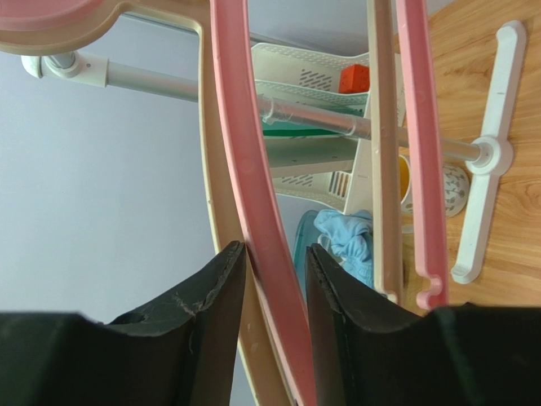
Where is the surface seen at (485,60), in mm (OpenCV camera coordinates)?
(335, -222, 557)

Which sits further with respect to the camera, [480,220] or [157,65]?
[157,65]

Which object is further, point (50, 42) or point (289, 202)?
point (289, 202)

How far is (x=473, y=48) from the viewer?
583 millimetres

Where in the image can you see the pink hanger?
(252,169)

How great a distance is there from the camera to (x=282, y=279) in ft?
0.439

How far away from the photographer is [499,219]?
50.5 centimetres

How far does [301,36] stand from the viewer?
856mm

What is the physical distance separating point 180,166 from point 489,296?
2.186ft

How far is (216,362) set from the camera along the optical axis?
8.1 centimetres

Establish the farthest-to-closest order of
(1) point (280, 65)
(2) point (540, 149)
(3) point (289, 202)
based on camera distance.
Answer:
(3) point (289, 202) → (1) point (280, 65) → (2) point (540, 149)

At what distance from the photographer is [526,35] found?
49.4cm

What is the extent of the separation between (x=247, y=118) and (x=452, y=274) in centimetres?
51.1

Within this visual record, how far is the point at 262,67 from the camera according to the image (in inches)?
33.70

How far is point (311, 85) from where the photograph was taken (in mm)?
906

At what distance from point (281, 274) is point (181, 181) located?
0.762 metres

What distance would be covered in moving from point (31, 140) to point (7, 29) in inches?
28.77

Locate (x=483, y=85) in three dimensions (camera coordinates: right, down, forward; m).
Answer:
(0.331, -0.182, 0.556)
